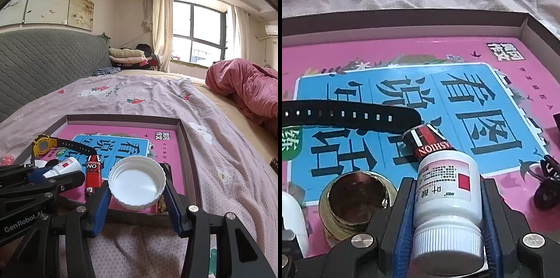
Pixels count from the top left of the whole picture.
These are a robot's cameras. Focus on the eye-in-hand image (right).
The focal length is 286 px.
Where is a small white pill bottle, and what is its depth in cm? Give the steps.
Position in the image: (447, 202)
Edge pixels: (414, 208), (481, 208)
Size in the image = 481 - 414 = 67 px
Physical size ≈ 2.4 cm
Distance = focal length * physical size / size in the image = 286 * 2.4 / 67 = 10.2 cm
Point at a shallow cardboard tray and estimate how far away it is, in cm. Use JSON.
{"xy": [382, 21], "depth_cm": 25.0}
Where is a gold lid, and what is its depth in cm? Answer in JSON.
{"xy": [356, 202], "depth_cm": 11.7}
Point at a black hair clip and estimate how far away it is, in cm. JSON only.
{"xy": [552, 184], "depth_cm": 15.4}
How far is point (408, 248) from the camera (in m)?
0.089
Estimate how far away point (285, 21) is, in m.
0.215
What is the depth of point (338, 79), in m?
0.209
